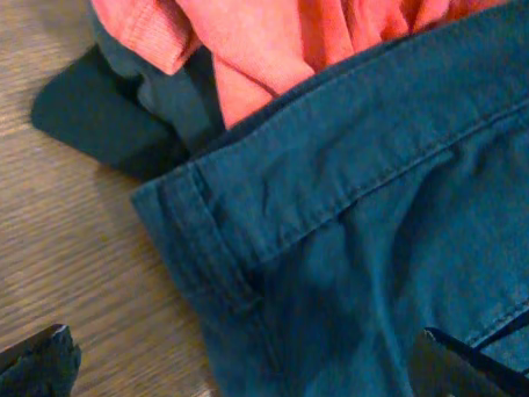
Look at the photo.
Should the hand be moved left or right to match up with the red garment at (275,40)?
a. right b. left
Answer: a
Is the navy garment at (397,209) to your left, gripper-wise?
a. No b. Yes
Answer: a
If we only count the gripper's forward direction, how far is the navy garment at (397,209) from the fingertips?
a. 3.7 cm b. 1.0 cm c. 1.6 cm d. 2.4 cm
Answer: a
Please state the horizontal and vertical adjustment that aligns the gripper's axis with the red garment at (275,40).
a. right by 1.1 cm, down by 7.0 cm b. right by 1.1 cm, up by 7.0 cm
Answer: b
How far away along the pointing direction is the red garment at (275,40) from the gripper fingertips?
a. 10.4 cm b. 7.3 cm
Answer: b
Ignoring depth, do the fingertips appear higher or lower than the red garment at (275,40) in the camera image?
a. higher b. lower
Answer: b
